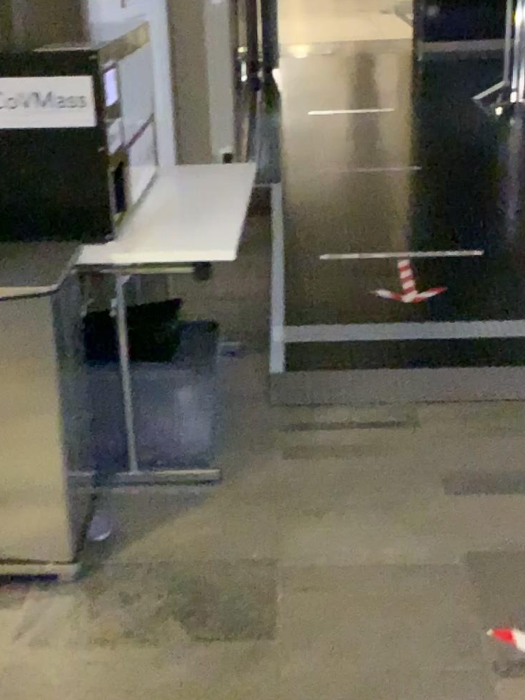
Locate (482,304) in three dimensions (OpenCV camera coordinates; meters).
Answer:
(0.86, -0.18, 4.46)

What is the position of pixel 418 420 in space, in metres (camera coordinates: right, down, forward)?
(0.49, 0.22, 3.61)

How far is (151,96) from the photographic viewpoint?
15.5ft

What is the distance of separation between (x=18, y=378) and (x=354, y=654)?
979 mm

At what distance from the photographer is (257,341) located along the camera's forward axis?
4.27m

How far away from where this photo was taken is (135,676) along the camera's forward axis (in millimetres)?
2437

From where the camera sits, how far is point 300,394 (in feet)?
12.6

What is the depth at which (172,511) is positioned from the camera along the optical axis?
3120mm

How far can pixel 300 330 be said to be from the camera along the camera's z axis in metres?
4.25

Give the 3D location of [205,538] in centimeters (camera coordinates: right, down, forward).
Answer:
(-15, 49, 298)

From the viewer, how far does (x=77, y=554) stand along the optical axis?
288cm

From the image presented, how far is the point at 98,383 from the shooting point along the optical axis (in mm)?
3348

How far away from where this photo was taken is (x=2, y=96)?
2.98m
